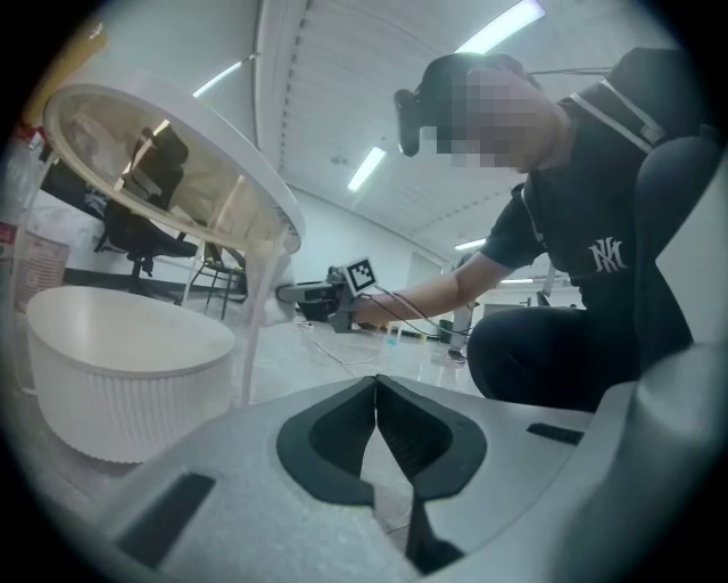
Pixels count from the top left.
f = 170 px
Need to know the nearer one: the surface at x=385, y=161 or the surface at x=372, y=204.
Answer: The surface at x=385, y=161.
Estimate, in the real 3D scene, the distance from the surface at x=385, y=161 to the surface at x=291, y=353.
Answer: 10.3 ft.
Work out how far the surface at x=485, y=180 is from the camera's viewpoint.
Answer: 7.8 ft.
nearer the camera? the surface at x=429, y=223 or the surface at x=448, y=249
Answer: The surface at x=429, y=223.
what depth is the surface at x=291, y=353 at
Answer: 3.1 ft.
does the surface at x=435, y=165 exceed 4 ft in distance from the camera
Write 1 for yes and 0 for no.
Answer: 1
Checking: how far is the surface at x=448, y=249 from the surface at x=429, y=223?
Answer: 5.0 ft.
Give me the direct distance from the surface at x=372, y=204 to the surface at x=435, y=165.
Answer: 6.4 ft.
